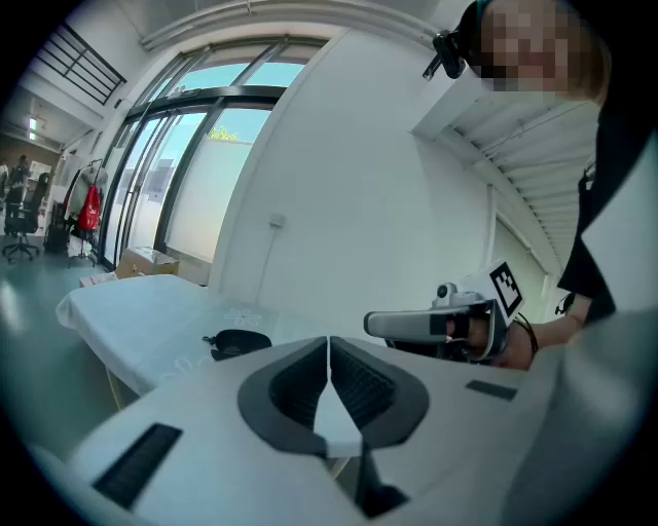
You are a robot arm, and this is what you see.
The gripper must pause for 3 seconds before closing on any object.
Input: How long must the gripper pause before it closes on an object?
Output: 3 seconds
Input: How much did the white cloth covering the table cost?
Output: The photo doesn't show what the cloth cost, so I can't tell.
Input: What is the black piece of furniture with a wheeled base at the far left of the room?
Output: An office chair
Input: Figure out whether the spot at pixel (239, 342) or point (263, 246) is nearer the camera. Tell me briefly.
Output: The spot at pixel (239, 342) is closest.
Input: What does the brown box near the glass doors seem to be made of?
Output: Cardboard
